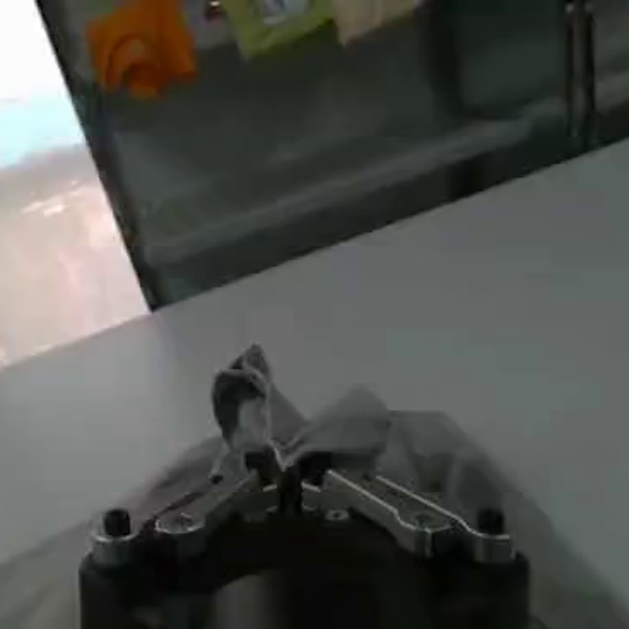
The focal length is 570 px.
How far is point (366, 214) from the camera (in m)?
1.587
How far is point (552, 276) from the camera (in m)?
0.438
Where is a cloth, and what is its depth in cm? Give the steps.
Pixel: (141, 38)
Edges: (94, 66), (189, 32)
Apparent span = sqrt((189 - 94)**2 + (66 - 32)**2) = 101 px
Physical span ~ 18.3 cm
Depth = focal length * physical span / apparent span = 570 * 18.3 / 101 = 103.3 cm
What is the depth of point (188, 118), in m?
1.427
